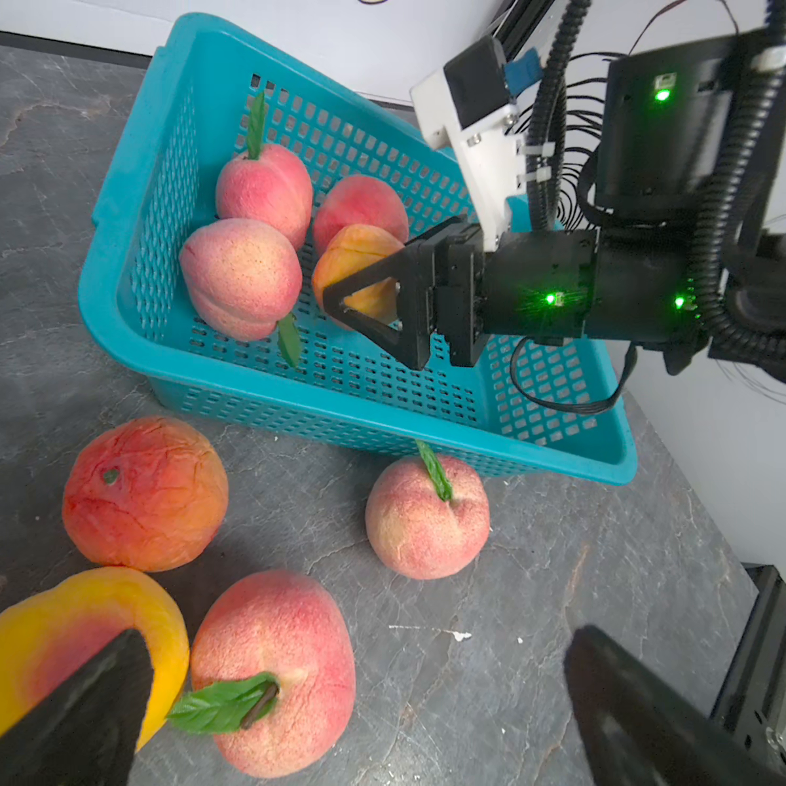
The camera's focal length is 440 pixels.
If a scanner bar swept this photo starting at its right side, which would it pass over later, the pink peach at [277, 665] or the yellow peach at [73, 632]?
the yellow peach
After turning the image 90 degrees clockwise, is the pink peach at [277, 665] above or below the yellow peach at [73, 632]?
below
With a gradient filter shading the lower part of the frame, which of the pink peach at [277, 665] or the yellow-orange peach at [356, 262] receives heavier shading?
the pink peach
If the camera's view of one object were obstructed by the other after lining them up, which would be getting obstructed, the yellow-orange peach at [356, 262] or the yellow peach at [73, 632]?
the yellow-orange peach
